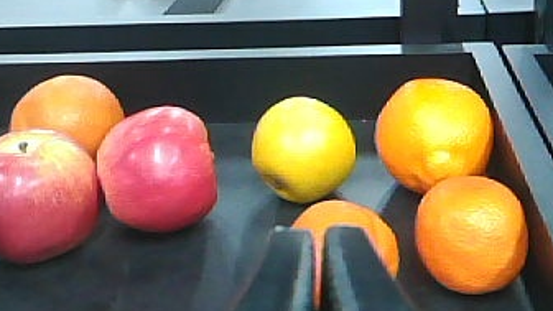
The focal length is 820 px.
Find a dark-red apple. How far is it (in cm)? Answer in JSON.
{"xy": [28, 188], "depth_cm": 55.9}
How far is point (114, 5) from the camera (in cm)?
113.1
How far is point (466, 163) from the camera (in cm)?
61.3
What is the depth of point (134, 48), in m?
0.87
